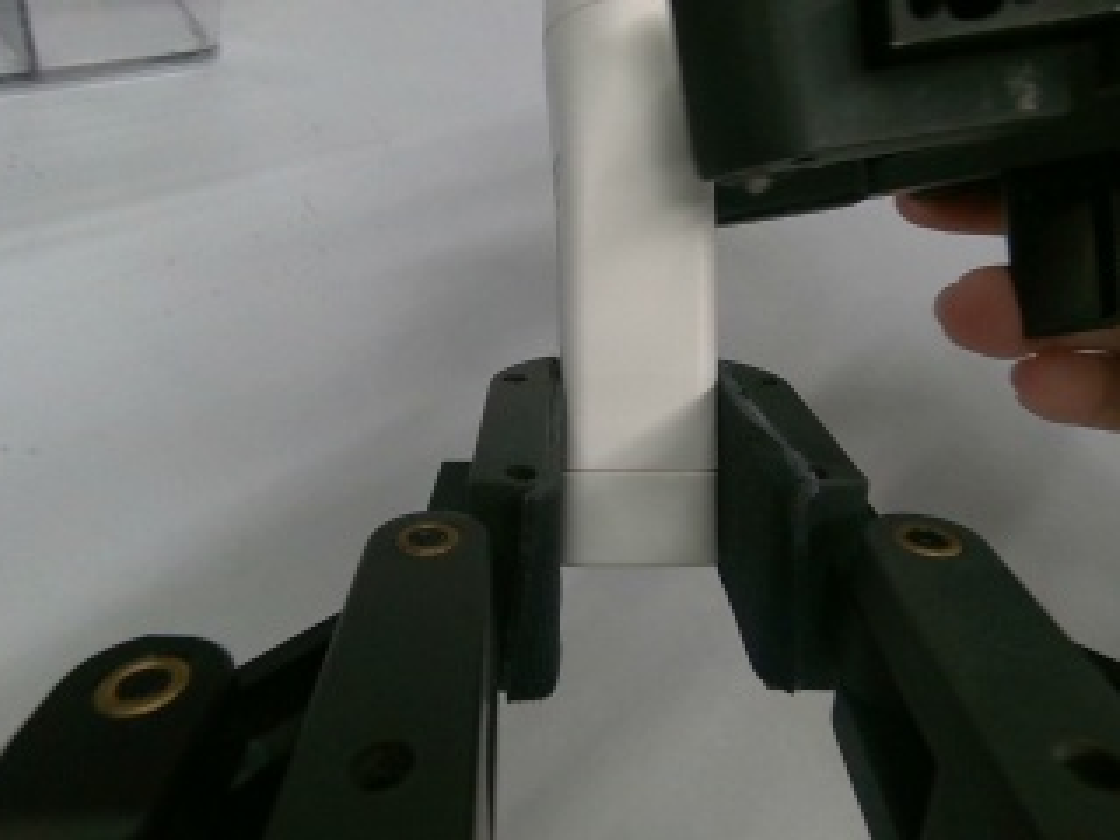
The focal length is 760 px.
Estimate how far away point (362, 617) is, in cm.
6.1
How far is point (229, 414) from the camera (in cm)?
14.1
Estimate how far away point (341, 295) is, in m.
0.165
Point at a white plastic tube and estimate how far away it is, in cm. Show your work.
Location: (635, 208)
Edges: (565, 284), (712, 278)
Apparent span = sqrt((712 - 565)^2 + (284 - 278)^2) = 147 px
Real span: about 1.7 cm
Depth = focal length * real span / apparent span = 760 * 1.7 / 147 = 8.8 cm
